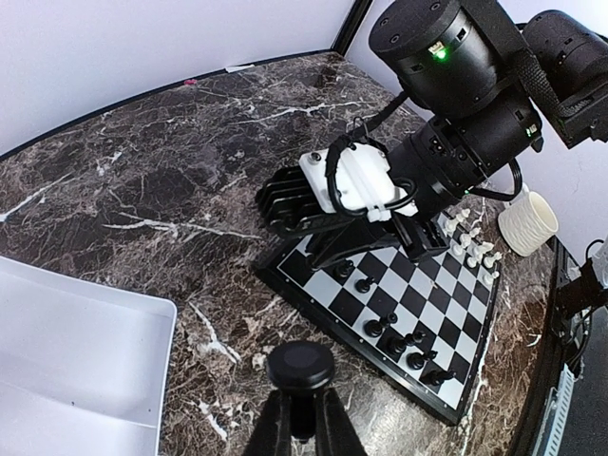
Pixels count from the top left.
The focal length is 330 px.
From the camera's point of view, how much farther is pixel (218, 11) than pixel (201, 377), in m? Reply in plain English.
Around 0.175 m deeper.
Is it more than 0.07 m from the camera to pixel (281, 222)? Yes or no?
yes
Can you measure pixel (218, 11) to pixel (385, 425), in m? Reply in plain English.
Just about 0.601 m.
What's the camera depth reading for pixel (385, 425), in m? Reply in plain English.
Depth: 0.279 m.
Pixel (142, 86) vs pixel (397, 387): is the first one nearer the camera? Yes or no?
no
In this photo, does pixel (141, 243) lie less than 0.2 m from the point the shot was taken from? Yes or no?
no
